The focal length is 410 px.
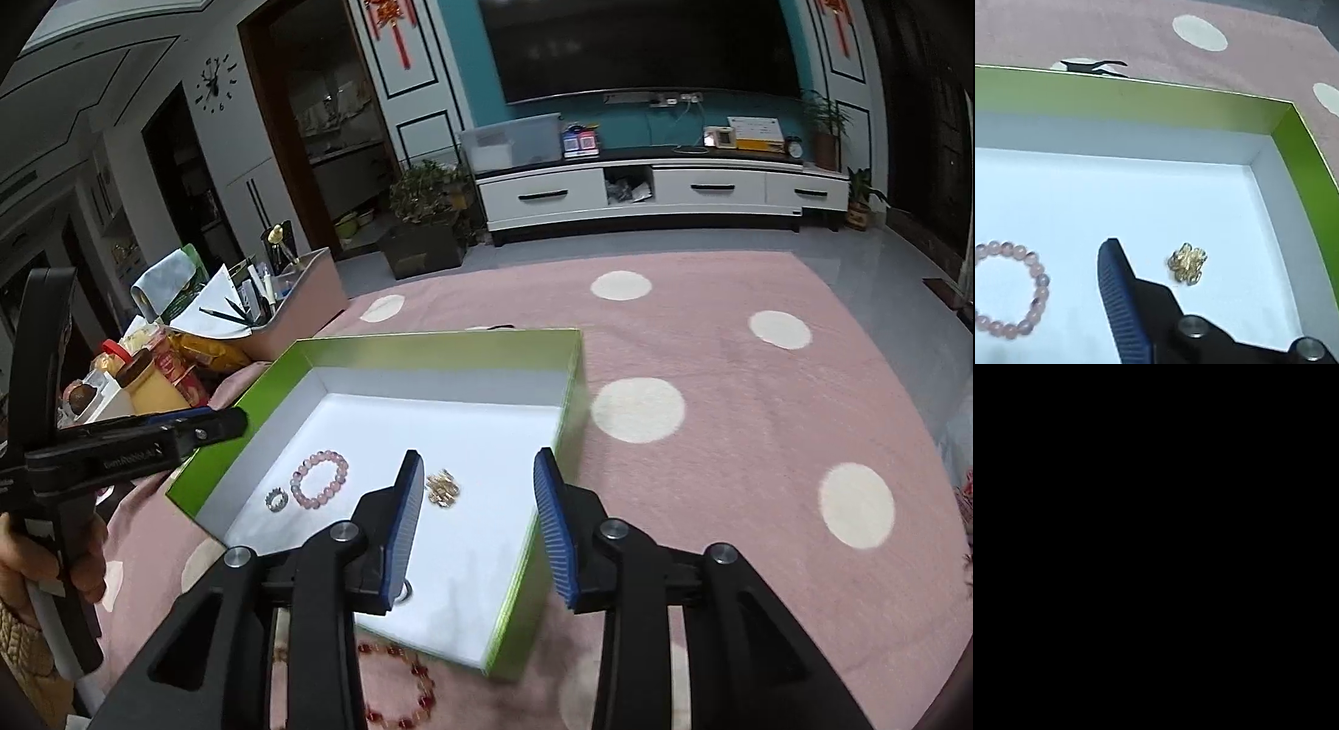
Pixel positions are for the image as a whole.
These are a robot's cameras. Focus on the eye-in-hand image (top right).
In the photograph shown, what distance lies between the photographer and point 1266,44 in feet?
1.688

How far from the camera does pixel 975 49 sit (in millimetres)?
325

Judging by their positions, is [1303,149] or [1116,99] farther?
[1303,149]

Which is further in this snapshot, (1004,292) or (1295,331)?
(1295,331)

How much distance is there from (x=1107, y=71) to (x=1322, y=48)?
40.0 cm

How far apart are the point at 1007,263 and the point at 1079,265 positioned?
0.140ft

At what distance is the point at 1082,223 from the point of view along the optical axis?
0.257m

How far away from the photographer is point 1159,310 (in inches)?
3.61

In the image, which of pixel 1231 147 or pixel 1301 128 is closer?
pixel 1301 128

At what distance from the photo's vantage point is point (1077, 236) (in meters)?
0.251

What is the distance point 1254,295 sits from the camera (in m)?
0.272

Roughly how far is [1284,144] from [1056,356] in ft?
0.711

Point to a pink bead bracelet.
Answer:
(1002,289)

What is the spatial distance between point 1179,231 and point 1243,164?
0.313 ft

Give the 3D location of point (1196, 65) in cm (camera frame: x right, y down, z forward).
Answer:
(4.6, -11.9, 42.2)

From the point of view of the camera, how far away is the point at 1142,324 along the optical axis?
87mm

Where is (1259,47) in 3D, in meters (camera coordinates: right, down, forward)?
(0.141, -0.164, 0.503)

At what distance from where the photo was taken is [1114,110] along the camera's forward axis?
0.261 m

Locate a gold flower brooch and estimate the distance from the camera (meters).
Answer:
[1187, 262], 0.259 meters
